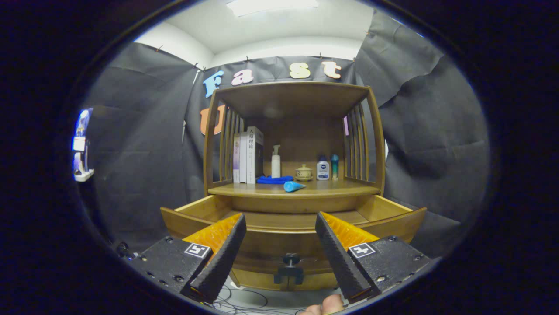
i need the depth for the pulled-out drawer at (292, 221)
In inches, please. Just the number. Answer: 15.4
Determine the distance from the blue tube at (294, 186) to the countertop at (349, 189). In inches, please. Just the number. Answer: 7.0
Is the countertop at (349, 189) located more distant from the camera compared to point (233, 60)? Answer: No
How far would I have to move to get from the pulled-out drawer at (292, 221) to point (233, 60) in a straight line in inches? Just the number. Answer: 72.1
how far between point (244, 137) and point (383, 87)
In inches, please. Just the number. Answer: 41.5
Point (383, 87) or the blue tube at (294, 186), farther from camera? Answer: point (383, 87)
